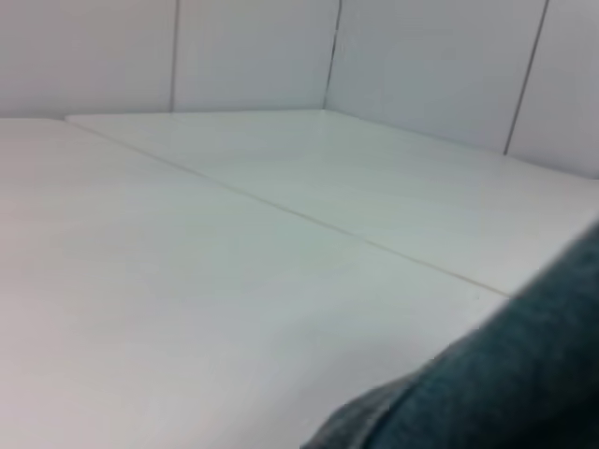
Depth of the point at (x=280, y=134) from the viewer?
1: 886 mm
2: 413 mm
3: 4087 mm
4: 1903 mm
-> 1
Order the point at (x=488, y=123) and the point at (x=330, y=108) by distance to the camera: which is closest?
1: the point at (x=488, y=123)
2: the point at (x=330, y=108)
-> 1
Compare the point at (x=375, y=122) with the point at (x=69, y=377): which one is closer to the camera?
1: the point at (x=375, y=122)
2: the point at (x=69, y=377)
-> 2
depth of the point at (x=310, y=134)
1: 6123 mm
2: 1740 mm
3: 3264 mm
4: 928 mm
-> 4
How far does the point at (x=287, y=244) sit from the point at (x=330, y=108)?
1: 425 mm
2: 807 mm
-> 2
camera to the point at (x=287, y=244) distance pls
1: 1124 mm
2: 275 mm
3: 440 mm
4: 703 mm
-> 3
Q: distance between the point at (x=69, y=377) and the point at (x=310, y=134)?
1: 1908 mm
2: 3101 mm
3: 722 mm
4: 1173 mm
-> 3
